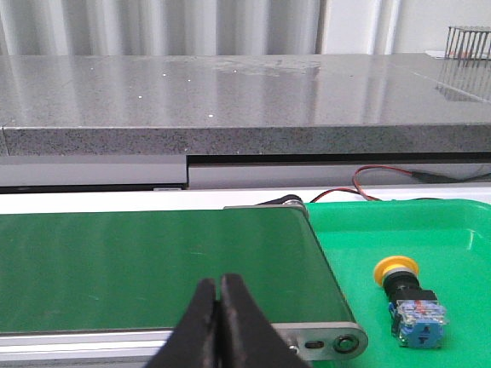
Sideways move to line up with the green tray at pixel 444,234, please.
25.0 cm to the right.
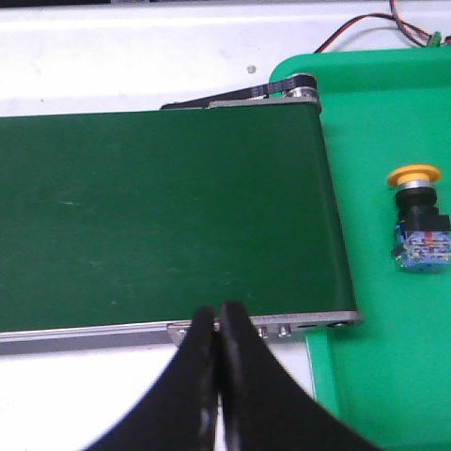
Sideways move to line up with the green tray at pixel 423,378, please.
13.6 cm to the right.
